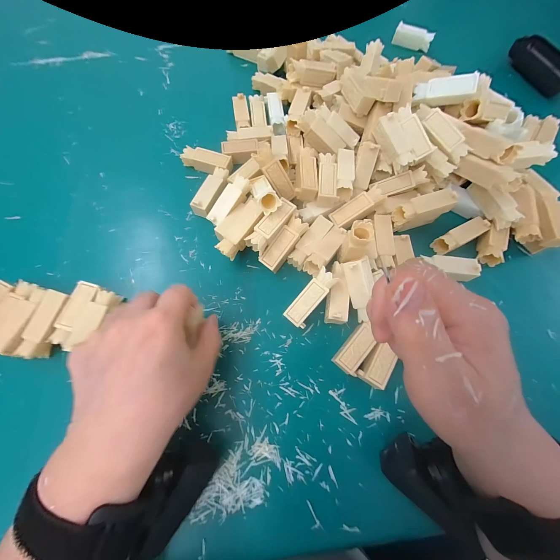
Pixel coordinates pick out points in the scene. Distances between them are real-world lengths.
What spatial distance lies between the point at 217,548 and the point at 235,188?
0.320 m

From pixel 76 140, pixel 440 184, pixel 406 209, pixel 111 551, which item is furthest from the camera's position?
pixel 76 140

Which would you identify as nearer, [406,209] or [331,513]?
[331,513]

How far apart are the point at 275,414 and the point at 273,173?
0.242m

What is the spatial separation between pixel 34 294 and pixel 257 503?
27.9cm

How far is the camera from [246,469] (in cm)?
20.5

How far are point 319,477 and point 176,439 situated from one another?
0.127 meters

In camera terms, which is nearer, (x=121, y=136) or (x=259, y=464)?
(x=259, y=464)

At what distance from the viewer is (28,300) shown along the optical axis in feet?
0.749

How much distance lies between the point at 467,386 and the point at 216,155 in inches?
12.64

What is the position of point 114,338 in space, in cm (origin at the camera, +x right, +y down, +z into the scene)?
(-10.4, 3.7, 15.1)

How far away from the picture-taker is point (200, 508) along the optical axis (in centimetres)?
19.2

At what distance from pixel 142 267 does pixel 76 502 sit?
0.197m

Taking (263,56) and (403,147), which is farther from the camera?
(263,56)

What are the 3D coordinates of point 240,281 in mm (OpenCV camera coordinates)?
(-44, 1, 264)

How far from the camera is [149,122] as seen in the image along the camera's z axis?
1.101ft

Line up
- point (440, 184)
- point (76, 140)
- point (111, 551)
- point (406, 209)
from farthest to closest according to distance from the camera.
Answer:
1. point (76, 140)
2. point (440, 184)
3. point (406, 209)
4. point (111, 551)

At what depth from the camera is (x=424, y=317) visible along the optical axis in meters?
0.102

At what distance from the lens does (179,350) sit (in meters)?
0.165

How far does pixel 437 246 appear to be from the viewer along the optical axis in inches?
10.92

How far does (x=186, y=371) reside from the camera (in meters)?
0.166

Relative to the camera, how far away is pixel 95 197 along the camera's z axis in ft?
0.969

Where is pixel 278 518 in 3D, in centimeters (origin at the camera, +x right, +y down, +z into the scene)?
(-0.1, 19.3, 19.4)
